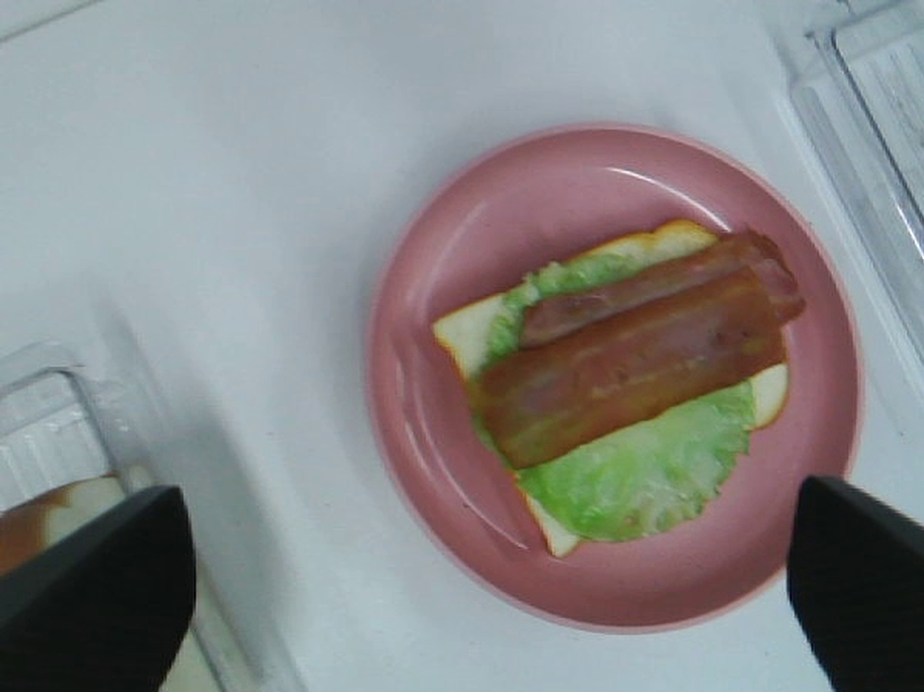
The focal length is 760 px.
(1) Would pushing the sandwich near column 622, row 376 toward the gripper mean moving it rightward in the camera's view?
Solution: no
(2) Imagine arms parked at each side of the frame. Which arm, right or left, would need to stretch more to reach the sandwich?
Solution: left
